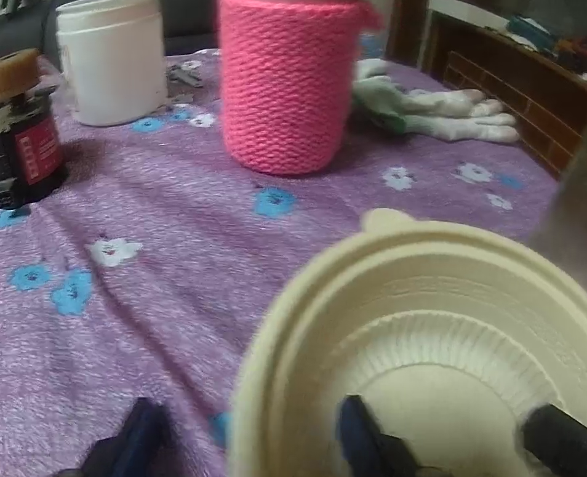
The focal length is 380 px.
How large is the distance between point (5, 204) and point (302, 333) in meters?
0.19

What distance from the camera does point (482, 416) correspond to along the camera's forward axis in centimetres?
12.1

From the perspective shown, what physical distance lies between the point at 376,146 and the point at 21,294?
0.24m

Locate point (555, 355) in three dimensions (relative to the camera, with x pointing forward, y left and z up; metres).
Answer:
(0.116, -0.103, -0.039)

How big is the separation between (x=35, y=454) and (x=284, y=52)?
0.20 metres

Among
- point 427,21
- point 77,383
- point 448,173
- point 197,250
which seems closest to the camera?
point 77,383

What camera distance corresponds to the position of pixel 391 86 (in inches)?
11.67

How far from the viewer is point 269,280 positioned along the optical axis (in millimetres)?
158

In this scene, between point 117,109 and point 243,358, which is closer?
point 243,358

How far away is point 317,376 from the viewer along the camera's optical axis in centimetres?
11.8

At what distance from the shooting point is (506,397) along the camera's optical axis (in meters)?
0.12

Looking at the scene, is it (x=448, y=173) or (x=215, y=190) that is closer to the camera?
(x=215, y=190)

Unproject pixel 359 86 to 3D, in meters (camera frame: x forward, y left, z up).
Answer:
(0.290, -0.056, 0.125)

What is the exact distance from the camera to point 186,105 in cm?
29.7

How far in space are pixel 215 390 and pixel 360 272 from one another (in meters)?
0.06

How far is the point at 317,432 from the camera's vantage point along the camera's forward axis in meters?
0.11

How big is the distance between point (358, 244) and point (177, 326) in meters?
0.07

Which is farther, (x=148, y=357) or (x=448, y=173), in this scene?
(x=448, y=173)

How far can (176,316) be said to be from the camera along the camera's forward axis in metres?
0.14

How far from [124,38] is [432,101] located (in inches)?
9.81

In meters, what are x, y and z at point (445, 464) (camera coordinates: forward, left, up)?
(0.106, -0.055, -0.074)

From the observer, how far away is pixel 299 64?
6.96 inches

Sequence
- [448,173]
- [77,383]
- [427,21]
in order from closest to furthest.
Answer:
[77,383]
[448,173]
[427,21]
